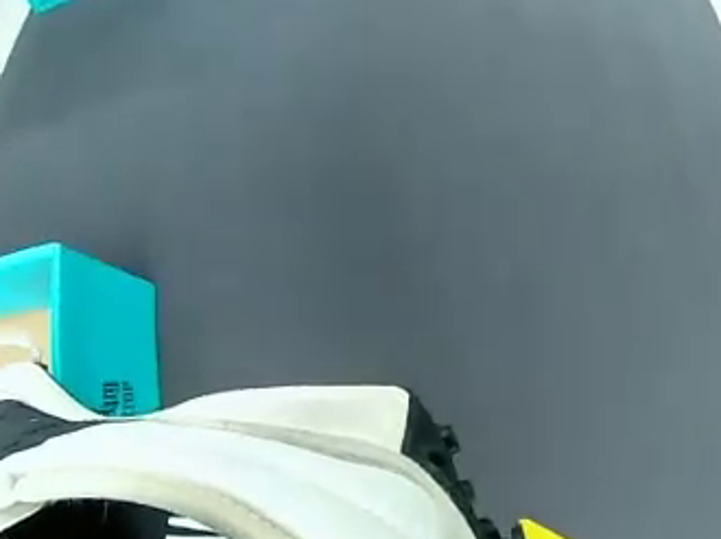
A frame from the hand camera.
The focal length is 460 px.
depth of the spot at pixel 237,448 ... 8.0 cm
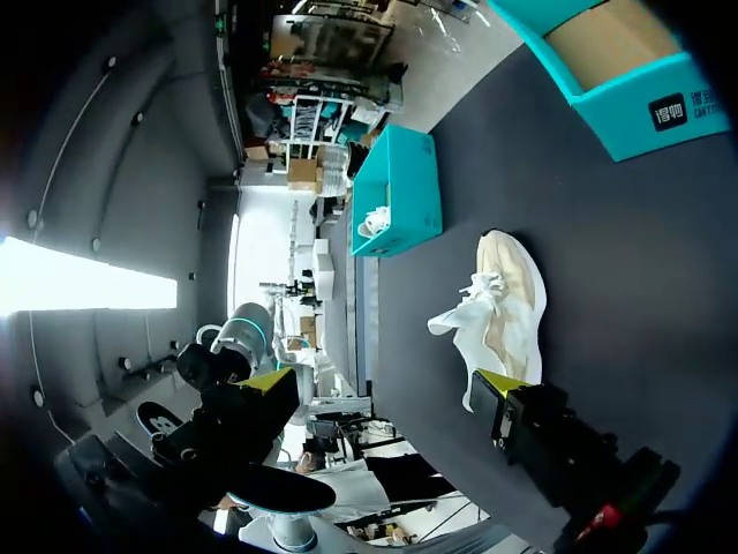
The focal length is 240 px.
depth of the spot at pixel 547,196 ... 29.3 cm
